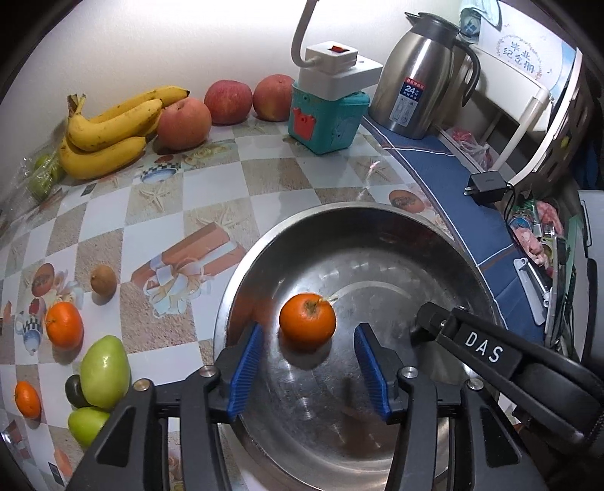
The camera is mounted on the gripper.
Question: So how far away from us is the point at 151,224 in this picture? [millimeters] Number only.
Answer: 181

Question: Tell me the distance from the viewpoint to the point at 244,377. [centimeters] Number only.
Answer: 8.4

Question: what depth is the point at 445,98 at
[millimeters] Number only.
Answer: 375

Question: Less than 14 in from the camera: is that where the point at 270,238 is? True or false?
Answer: true

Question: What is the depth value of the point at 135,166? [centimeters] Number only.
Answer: 21.6

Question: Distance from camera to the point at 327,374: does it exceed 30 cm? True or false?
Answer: false

